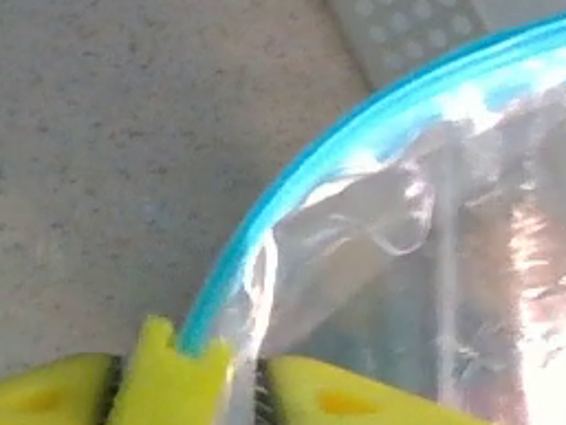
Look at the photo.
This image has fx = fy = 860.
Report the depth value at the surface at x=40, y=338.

I'd estimate 30.4 cm.

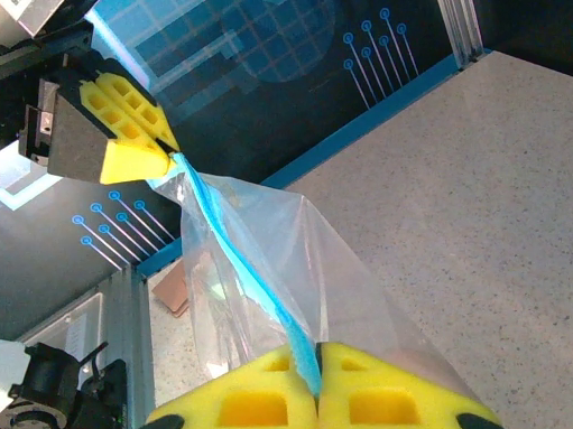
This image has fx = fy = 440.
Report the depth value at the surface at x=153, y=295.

I'd estimate 71.0 cm.

